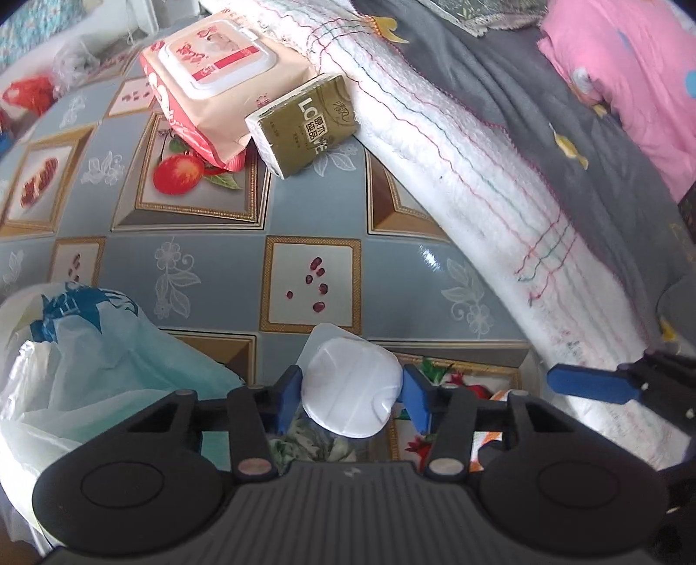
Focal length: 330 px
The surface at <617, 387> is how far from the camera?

131 mm

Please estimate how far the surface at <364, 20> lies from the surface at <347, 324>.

269 mm

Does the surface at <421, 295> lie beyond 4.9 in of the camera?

Yes

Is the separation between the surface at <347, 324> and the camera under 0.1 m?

No

